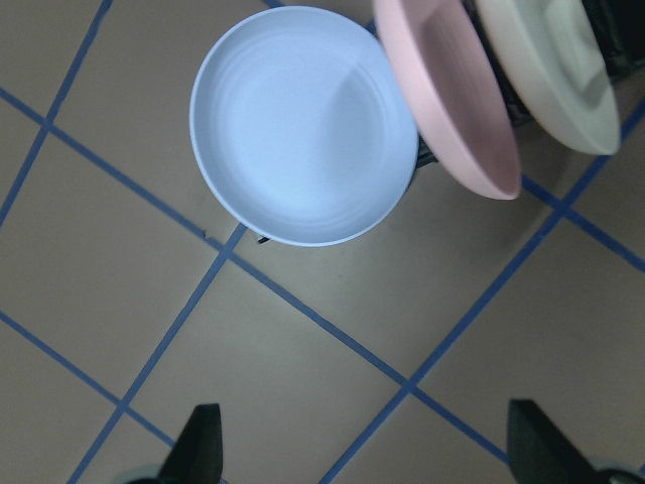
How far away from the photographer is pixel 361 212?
16.81 inches

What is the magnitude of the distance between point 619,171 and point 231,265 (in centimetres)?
39.0

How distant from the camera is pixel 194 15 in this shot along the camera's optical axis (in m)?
0.459

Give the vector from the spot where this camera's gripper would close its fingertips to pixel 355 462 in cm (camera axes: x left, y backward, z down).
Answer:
(-2.2, -36.8, 18.9)

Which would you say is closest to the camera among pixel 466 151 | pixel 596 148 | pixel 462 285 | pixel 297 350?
pixel 466 151

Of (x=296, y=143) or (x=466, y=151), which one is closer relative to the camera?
(x=466, y=151)

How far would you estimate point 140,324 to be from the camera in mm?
532

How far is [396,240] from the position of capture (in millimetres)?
472

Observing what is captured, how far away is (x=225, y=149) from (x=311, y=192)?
8.7cm

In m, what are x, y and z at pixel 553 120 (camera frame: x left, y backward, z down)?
(-0.134, -0.273, -0.072)

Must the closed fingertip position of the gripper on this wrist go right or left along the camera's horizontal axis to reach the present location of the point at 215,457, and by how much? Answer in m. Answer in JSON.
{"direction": "left", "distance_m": 0.045}

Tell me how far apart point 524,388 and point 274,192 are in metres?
0.325

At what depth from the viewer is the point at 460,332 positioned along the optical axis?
1.578ft

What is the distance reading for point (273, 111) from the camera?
1.385ft

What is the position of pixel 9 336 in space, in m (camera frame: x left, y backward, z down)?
(0.381, -0.563, 0.112)

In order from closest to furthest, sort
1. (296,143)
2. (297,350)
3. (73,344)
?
(296,143) < (297,350) < (73,344)

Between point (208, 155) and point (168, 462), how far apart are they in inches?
12.51

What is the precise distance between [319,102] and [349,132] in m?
0.038

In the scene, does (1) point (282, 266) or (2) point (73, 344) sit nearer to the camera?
(1) point (282, 266)

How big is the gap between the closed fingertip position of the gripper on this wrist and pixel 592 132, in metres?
0.248

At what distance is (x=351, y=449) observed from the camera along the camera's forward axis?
525mm

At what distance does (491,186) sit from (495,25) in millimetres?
88

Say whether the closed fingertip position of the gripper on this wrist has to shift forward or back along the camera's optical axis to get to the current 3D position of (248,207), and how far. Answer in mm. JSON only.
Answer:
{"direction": "forward", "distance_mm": 259}

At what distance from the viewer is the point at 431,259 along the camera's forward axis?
18.54 inches

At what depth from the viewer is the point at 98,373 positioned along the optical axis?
553 millimetres

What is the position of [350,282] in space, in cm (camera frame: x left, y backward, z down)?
(-2.6, -48.8, 4.1)

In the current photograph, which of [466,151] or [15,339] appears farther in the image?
[15,339]
